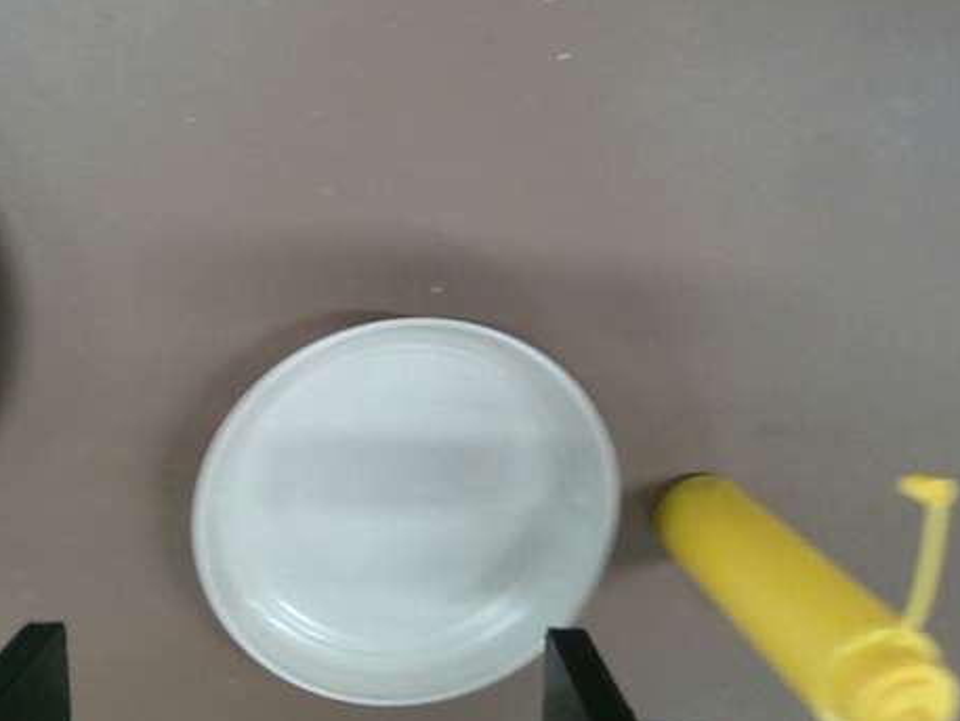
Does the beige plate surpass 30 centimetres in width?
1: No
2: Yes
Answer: 1
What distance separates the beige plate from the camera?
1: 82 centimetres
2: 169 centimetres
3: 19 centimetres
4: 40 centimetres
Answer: 4
